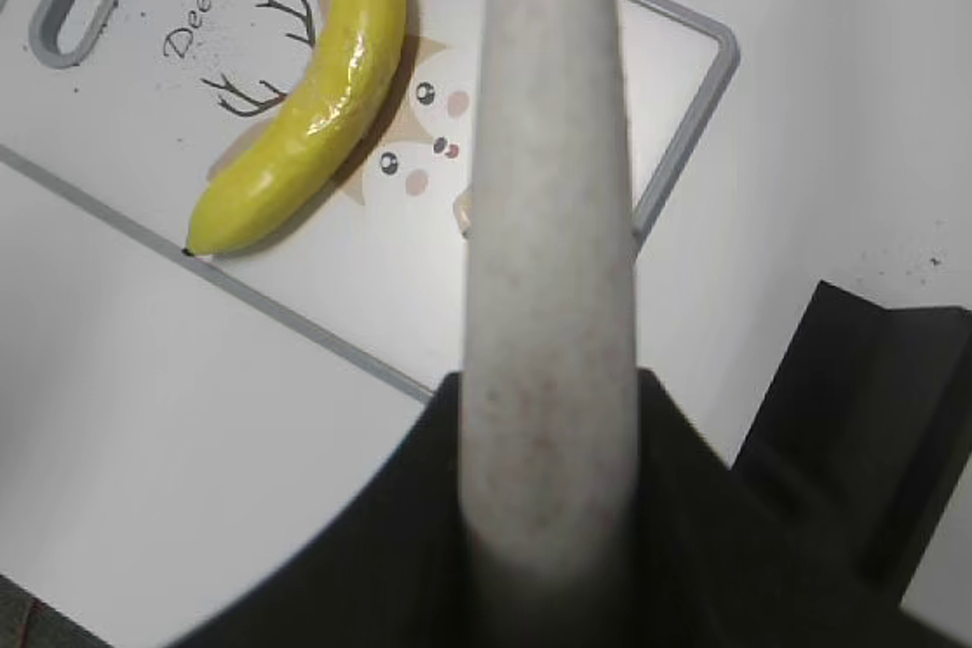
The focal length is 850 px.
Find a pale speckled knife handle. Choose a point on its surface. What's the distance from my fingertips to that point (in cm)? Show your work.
Where the fingertips would meet: pixel (552, 436), depth ≈ 12.1 cm
Pale speckled knife handle: pixel (547, 401), depth ≈ 8.4 cm
Forward = object depth - fingertip depth = 8.4 - 12.1 = -3.7 cm
Right of the fingertips ≈ 0.0 cm
Down from the fingertips ≈ -1.1 cm
Straight-line distance = √(forward² + right² + down²) = √((-3.7)² + 0.0² + (-1.1)²) = 3.9 cm
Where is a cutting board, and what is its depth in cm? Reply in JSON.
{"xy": [202, 32], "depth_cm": 44.0}
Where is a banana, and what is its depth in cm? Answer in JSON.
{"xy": [326, 114], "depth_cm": 39.2}
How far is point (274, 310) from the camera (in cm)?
42.8
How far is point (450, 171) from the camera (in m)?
0.413
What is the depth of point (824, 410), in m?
0.362
